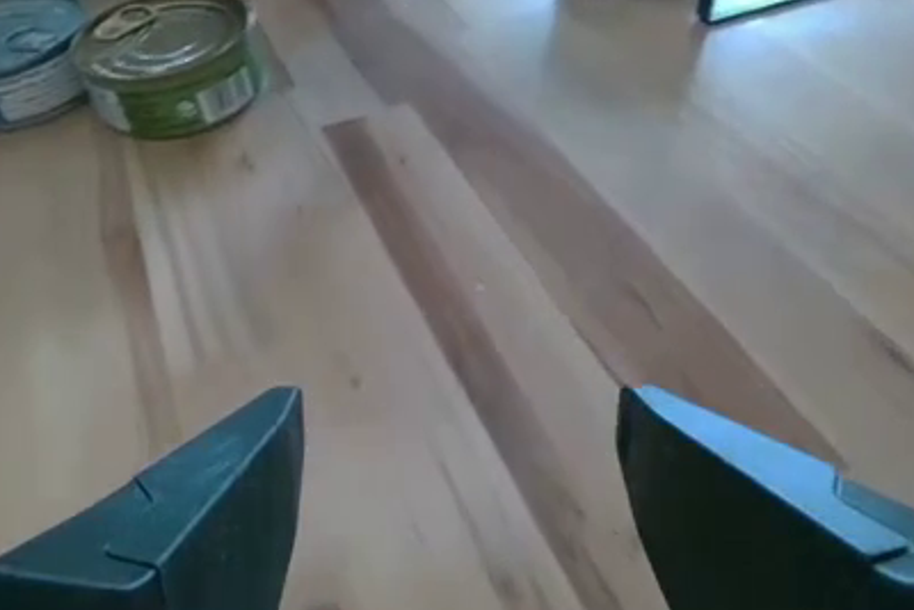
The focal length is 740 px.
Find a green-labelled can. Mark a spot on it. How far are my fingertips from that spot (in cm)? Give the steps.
Where the fingertips would meet: at (474, 417), depth ~ 10.9 cm
Green-labelled can: at (165, 60), depth ~ 33.2 cm
Forward = object depth - fingertip depth = 33.2 - 10.9 = 22.3 cm
Right of the fingertips ~ -11.7 cm
Down from the fingertips ~ -12.2 cm
Straight-line distance = sqrt(forward**2 + right**2 + down**2) = sqrt(22.3**2 + (-11.7)**2 + (-12.2)**2) = 28.0 cm
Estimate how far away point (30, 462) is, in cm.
23.0
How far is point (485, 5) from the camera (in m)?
0.407
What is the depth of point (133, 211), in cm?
31.1
